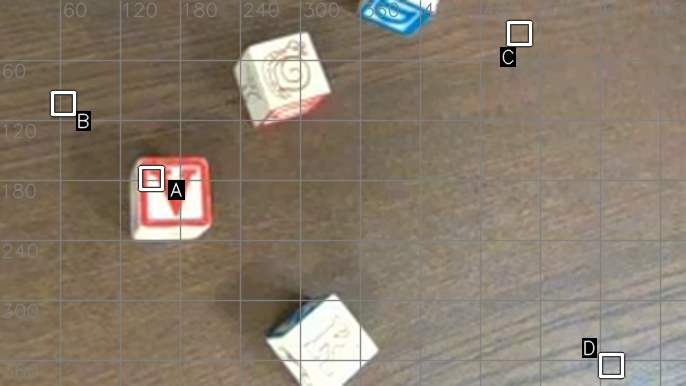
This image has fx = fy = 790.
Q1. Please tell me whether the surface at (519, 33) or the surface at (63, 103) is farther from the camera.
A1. the surface at (519, 33)

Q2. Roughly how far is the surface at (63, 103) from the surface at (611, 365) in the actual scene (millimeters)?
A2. 292 millimeters

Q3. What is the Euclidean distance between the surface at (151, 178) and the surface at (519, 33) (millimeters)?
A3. 225 millimeters

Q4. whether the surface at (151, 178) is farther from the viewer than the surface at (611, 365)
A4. no

